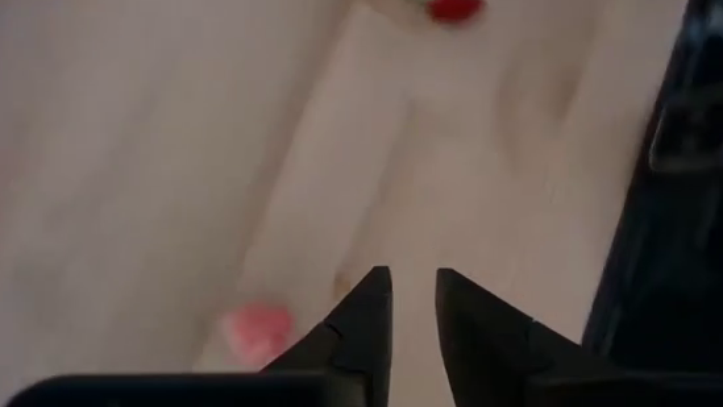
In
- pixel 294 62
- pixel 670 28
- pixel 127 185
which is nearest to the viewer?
pixel 127 185

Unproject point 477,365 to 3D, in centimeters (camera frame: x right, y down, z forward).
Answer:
(2.1, 2.9, 7.4)

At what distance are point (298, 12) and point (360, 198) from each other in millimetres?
99

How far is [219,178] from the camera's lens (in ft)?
0.675

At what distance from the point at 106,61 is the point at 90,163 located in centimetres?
4.7

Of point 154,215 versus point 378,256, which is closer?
point 154,215

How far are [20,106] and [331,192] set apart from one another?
0.140 metres

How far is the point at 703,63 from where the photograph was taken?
282 millimetres

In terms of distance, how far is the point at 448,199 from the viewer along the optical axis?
0.766ft

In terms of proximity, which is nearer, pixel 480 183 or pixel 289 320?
pixel 289 320

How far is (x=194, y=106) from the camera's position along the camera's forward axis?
0.205 m

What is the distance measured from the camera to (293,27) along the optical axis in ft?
0.718

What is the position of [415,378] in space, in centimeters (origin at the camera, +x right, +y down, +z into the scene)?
(2.9, 9.3, 22.2)

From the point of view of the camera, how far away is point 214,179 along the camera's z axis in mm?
205

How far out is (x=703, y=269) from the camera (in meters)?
0.264

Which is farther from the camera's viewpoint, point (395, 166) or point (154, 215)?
point (395, 166)

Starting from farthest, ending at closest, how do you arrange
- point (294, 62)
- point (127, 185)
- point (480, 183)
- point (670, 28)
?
point (670, 28) → point (480, 183) → point (294, 62) → point (127, 185)

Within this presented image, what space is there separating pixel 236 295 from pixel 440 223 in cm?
11.1

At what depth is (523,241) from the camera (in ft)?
0.797

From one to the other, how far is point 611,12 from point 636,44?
27 millimetres

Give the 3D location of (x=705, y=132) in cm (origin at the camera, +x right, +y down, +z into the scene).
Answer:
(18.6, -3.9, 22.4)

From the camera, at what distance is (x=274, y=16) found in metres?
0.217

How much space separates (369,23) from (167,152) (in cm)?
12.2
